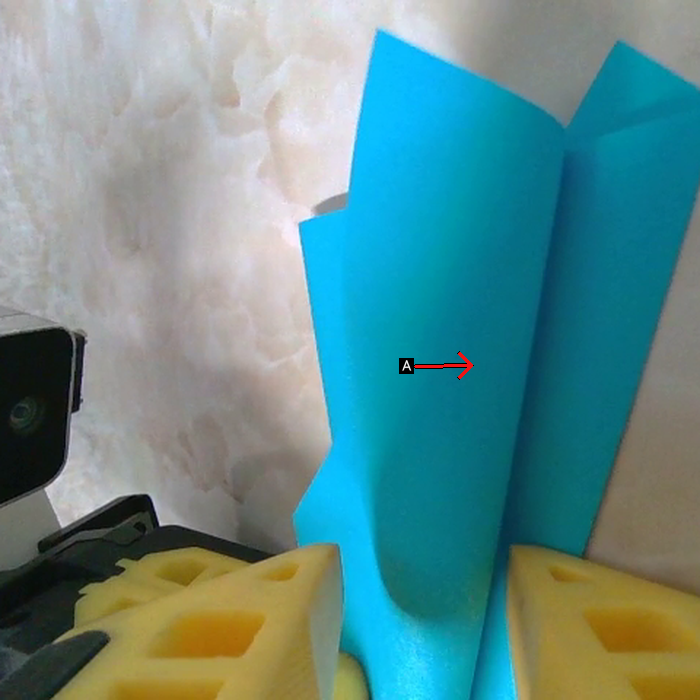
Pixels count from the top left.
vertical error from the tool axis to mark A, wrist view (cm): up 4
